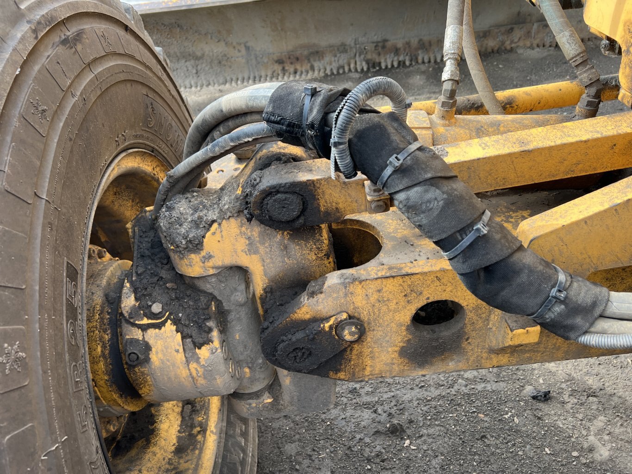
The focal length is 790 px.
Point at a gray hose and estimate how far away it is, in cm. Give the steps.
Location: (208, 157)
Edges: (154, 201), (264, 123)
Apparent span = sqrt((264 - 154)**2 + (201 - 123)**2) = 135 px
Real span ~ 22.9 cm
Depth = focal length * real span / apparent span = 790 * 22.9 / 135 = 134.0 cm
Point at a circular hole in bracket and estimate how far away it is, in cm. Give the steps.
Location: (439, 317)
Edges: (412, 320), (464, 314)
Apparent span = sqrt((464 - 412)**2 + (320 - 314)**2) = 52 px
Real span ~ 10.1 cm
Depth = focal length * real span / apparent span = 790 * 10.1 / 52 = 153.4 cm
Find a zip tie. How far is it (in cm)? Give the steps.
Location: (552, 296)
Edges: (538, 322), (564, 273)
Apparent span = sqrt((564 - 538)**2 + (322 - 273)**2) = 55 px
Real span ~ 8.1 cm
Depth = focal length * real span / apparent span = 790 * 8.1 / 55 = 116.3 cm
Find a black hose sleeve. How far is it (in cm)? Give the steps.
Location: (457, 219)
Edges: (352, 126), (584, 331)
Apparent span = sqrt((584 - 352)**2 + (331 - 126)**2) = 310 px
Real span ~ 44.9 cm
Depth = focal length * real span / apparent span = 790 * 44.9 / 310 = 114.4 cm
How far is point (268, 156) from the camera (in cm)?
135.4
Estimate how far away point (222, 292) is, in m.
1.40
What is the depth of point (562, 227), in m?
1.22
